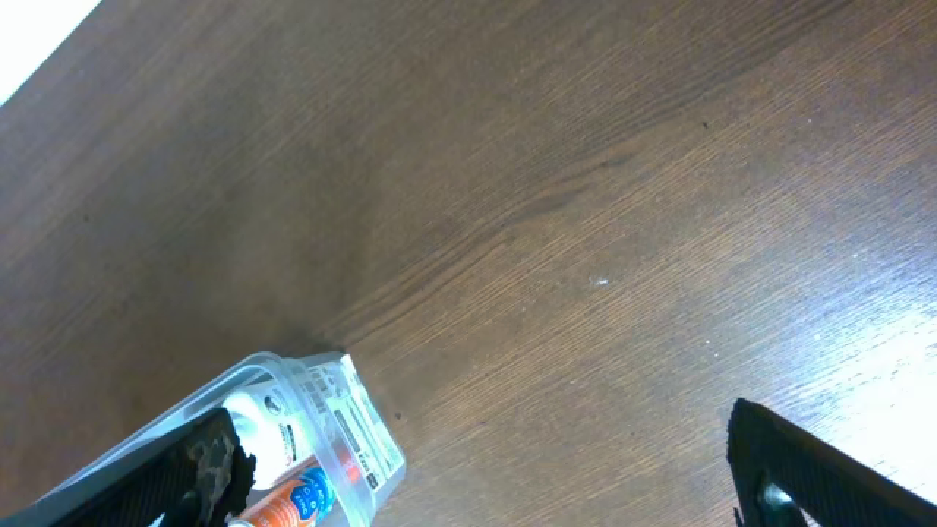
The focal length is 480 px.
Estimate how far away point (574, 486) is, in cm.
33.1
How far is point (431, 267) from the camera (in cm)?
36.3
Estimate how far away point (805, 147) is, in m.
0.300
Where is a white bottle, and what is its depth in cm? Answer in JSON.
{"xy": [265, 416], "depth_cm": 28.9}
